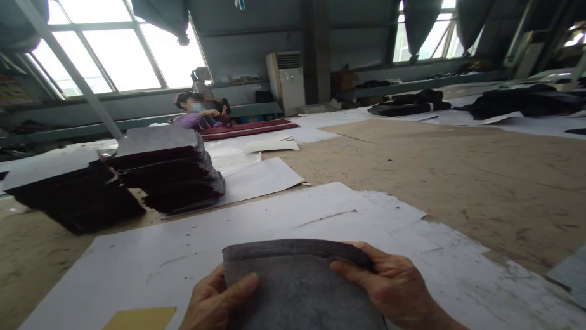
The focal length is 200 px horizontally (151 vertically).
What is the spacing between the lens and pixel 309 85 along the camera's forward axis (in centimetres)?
399.8

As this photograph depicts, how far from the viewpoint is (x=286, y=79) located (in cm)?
403.0

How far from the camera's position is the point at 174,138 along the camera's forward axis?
449 mm

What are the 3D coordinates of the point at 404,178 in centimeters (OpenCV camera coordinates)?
(28.1, 4.7, 53.2)

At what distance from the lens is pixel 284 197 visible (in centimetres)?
50.1

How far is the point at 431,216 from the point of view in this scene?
38.0 cm

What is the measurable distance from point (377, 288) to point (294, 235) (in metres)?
0.201

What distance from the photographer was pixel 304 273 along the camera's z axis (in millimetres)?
220

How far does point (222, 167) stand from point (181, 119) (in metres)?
0.982

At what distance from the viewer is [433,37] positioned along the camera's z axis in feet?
16.769

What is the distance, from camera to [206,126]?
1.762 metres

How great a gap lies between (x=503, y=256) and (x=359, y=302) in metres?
0.231

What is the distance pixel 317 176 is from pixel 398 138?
18.92 inches

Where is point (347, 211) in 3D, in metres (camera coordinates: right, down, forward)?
(0.110, 0.128, 0.419)

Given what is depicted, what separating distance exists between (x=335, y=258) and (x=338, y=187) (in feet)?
1.066

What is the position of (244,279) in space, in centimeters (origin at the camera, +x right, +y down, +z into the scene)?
(-5.2, 16.3, 20.5)

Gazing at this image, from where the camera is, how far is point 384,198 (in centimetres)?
45.3
